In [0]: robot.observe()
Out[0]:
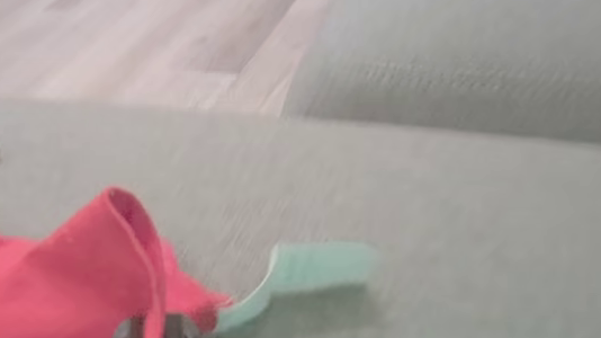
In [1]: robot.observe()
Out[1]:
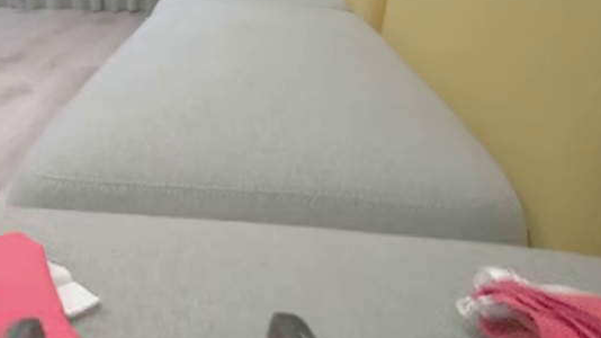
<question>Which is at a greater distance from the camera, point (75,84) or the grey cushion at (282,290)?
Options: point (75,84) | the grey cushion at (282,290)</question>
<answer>point (75,84)</answer>
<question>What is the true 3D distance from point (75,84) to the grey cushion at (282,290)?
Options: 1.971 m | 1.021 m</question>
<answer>1.971 m</answer>
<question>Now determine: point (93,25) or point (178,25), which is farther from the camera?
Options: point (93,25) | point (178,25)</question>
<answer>point (93,25)</answer>
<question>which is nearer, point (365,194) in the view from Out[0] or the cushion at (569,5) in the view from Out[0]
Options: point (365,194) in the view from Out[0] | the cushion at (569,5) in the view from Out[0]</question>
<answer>point (365,194) in the view from Out[0]</answer>
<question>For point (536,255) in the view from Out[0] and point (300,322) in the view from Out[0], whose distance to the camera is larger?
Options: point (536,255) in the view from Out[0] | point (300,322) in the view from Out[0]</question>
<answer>point (536,255) in the view from Out[0]</answer>
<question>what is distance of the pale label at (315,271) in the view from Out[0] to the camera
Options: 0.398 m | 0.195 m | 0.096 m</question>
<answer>0.195 m</answer>
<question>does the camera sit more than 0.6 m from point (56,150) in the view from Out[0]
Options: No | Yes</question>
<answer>No</answer>
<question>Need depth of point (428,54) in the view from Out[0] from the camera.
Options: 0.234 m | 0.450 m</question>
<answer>0.450 m</answer>
